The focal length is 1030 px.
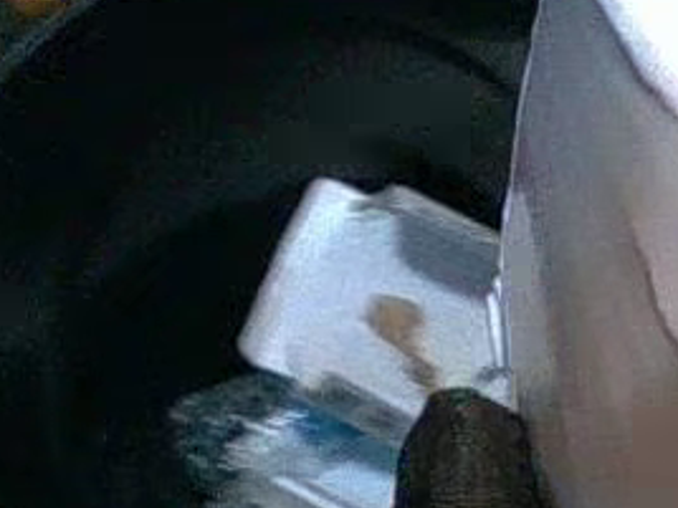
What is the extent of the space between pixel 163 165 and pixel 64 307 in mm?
69

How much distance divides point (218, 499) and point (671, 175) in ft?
1.281

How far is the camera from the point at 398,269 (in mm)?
437

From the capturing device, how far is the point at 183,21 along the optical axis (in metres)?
0.389

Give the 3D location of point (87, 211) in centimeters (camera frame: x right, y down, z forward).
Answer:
(-9.3, -1.5, 40.0)

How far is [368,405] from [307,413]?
0.038 meters

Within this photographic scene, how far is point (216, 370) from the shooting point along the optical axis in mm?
445

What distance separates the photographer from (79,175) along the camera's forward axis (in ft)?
1.294

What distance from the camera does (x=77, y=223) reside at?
1.303ft

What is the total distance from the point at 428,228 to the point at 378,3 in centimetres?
10.3

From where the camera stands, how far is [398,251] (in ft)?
1.448

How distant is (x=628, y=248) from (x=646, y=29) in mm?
16

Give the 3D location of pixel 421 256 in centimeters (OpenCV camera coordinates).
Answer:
(3.5, 0.2, 43.7)

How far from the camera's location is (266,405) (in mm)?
443

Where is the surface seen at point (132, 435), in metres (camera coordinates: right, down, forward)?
(-0.081, 0.073, 0.410)

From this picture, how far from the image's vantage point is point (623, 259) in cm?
6.8

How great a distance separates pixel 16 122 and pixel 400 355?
0.164 metres

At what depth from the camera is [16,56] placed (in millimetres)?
362
